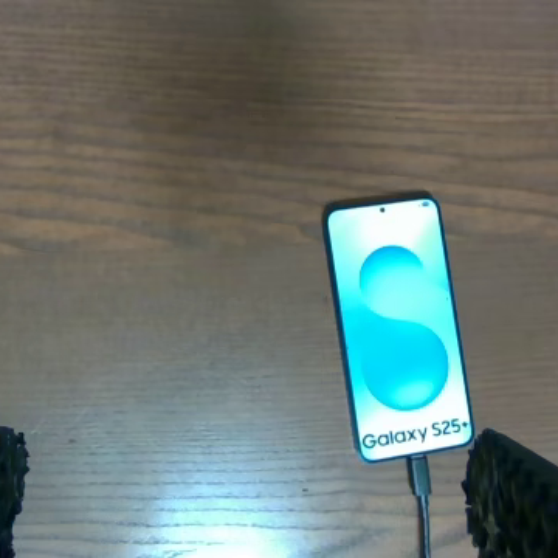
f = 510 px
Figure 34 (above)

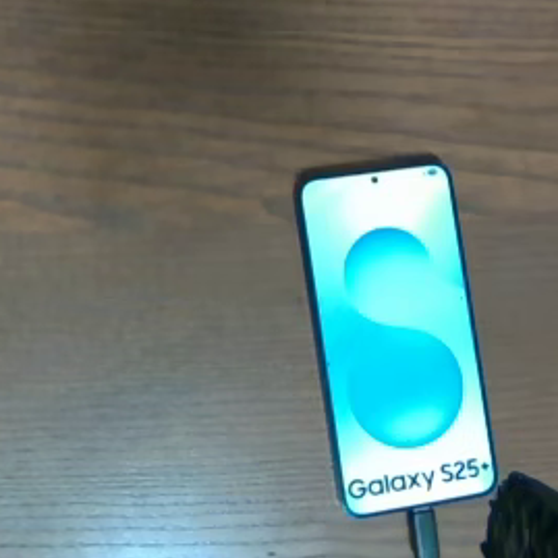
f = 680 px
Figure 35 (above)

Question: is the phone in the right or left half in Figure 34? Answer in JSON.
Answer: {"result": "right"}

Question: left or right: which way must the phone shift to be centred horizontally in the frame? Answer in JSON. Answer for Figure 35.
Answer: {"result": "left"}

